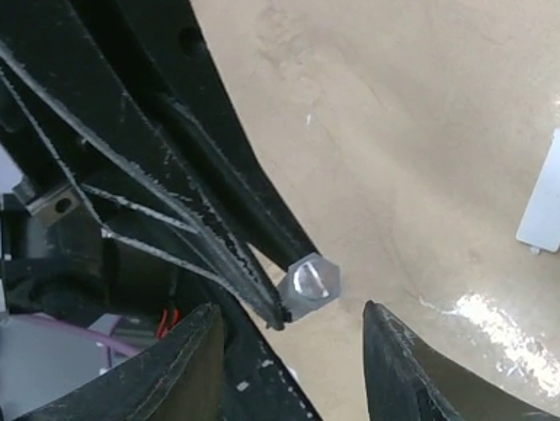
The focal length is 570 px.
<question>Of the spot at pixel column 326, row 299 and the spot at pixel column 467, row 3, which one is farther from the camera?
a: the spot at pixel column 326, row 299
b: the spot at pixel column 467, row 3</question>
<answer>b</answer>
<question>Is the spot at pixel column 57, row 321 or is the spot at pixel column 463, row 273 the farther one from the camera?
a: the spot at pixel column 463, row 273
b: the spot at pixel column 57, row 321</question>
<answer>b</answer>
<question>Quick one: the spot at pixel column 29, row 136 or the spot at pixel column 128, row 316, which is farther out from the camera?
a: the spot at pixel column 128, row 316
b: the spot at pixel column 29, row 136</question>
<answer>a</answer>
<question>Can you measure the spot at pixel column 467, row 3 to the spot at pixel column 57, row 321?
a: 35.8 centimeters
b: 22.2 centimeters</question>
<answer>a</answer>
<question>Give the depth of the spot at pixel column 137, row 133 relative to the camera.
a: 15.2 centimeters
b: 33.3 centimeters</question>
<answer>a</answer>
